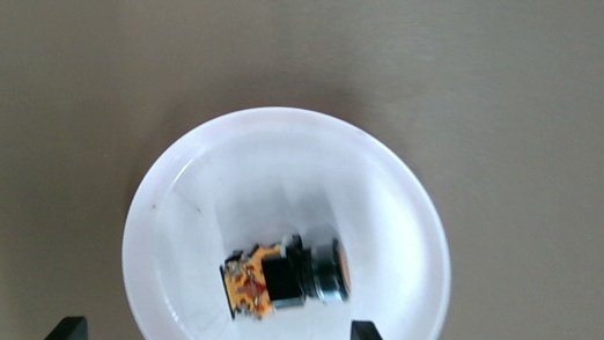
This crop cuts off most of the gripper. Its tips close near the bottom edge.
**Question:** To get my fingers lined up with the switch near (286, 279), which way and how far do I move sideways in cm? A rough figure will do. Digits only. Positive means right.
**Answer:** 3

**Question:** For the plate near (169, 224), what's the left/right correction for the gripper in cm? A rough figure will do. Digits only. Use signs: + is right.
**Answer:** -4

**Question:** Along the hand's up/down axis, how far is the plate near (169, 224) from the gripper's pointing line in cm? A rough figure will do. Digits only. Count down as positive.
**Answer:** -1

